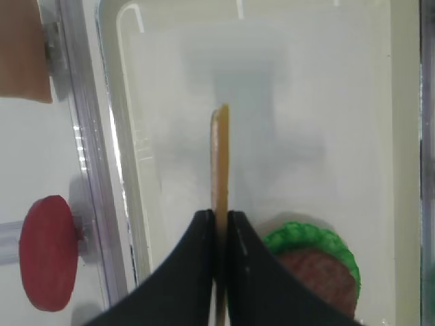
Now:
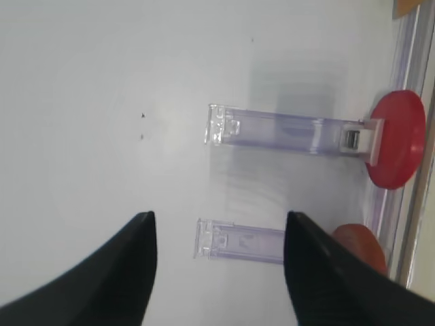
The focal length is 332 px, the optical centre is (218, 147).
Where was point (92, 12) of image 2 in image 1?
out of view
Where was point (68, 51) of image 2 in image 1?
out of view
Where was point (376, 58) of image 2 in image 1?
[53, 147]
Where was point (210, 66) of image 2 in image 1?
out of view
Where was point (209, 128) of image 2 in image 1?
out of view
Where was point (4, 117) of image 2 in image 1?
out of view
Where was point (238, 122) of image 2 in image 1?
out of view
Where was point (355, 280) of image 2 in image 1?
on the gripper
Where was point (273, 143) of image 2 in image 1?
out of view
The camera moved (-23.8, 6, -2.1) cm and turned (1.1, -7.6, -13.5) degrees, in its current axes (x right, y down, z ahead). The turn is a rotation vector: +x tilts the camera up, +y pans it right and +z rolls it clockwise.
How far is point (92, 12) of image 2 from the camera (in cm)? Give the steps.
Match in image 1: out of view, so can't triangulate
Estimated depth ≈ 31.0 cm
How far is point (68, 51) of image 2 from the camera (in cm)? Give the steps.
Match in image 1: out of view, so can't triangulate
Estimated depth ≈ 31.5 cm
